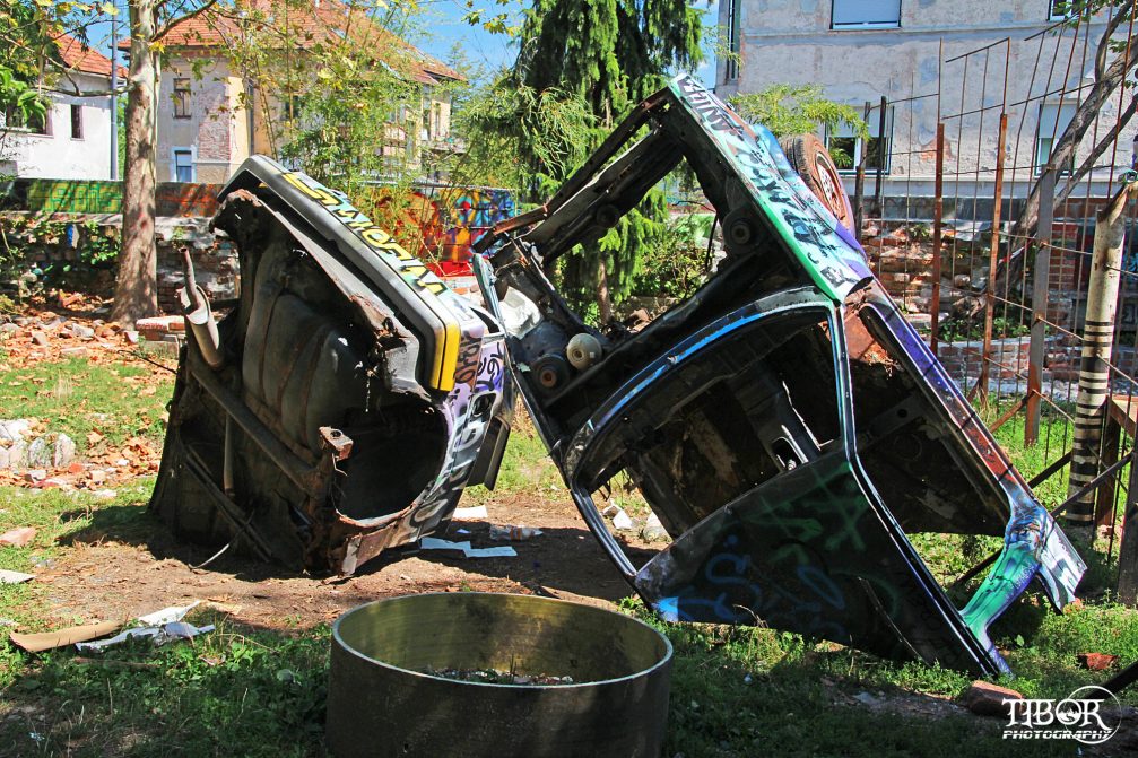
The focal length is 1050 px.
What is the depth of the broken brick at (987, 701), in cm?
414.1
